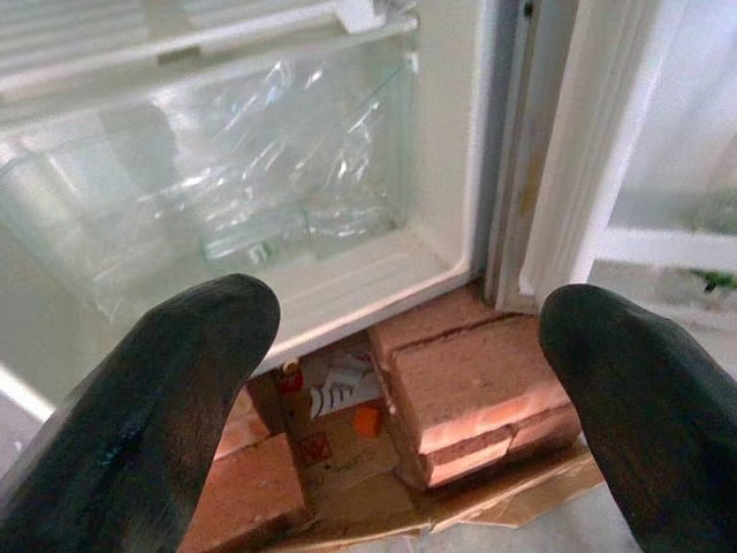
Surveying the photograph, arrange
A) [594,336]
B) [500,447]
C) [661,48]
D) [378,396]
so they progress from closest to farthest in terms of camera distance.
[594,336] < [661,48] < [500,447] < [378,396]

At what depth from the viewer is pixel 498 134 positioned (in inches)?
15.65

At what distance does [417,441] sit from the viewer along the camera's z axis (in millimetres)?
511

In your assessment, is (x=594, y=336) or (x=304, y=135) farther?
(x=304, y=135)

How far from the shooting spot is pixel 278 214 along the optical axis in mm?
487

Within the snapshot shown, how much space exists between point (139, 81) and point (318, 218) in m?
0.221

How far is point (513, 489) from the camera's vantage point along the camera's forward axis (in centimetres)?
56.4

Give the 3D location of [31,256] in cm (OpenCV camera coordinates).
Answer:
(-29.8, -1.8, 41.3)

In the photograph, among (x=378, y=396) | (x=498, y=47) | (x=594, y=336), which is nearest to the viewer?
(x=594, y=336)

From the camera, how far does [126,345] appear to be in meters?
0.066

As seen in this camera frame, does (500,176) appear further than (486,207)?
No

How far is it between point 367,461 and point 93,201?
46.8 cm

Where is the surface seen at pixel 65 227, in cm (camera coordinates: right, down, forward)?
(-26.5, -4.2, 40.7)

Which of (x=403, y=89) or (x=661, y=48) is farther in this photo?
(x=403, y=89)

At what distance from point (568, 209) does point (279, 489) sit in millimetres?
457

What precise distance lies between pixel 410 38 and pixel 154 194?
263mm

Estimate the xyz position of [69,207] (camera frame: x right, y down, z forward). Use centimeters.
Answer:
(-25.3, -5.8, 39.5)

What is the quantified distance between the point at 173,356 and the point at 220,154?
0.385 metres

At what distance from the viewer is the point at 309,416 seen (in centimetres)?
70.3

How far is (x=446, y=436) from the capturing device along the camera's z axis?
490 millimetres

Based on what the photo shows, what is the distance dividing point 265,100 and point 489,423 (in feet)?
1.285

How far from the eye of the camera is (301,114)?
41.9 cm

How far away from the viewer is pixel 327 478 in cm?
63.9
